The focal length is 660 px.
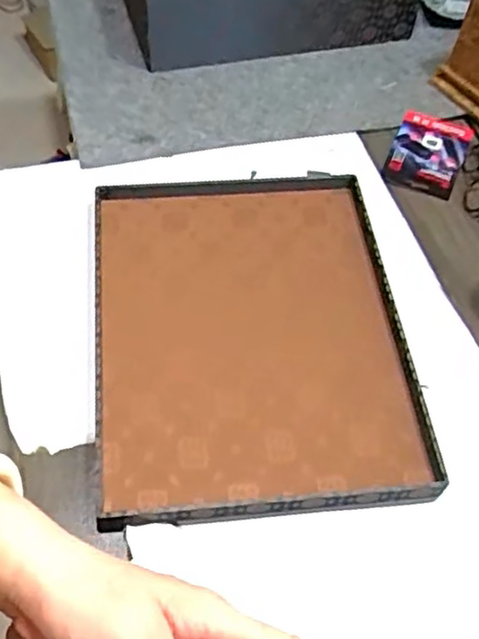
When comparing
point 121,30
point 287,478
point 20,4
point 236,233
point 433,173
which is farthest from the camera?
point 20,4

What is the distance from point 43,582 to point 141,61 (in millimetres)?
931

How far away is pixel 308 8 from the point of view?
1.042 m

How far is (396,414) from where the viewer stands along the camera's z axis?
2.364ft

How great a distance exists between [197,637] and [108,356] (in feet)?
1.572

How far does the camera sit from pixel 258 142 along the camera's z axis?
3.176 ft

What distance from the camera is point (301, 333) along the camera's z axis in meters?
0.772

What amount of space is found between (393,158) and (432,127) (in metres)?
0.100

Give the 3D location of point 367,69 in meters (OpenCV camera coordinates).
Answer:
(0.212, -0.412, 1.121)

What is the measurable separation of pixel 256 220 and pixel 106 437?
37.1cm

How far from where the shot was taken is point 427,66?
1113 mm

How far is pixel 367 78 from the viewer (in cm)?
109.9

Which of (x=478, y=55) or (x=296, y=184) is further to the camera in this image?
(x=478, y=55)

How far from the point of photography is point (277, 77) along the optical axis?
1116mm

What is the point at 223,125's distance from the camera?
995mm

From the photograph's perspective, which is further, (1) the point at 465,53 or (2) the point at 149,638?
(1) the point at 465,53

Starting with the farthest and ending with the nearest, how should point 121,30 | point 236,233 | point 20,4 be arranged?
1. point 20,4
2. point 121,30
3. point 236,233

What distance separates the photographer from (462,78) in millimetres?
1069

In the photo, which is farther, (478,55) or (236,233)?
(478,55)

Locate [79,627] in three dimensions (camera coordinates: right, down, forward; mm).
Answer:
(-65, 124, 260)

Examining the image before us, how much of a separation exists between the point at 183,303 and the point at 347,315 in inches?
7.75

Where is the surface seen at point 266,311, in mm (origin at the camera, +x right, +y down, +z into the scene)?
(32, -9, 798)

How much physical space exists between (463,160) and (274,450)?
56.2cm
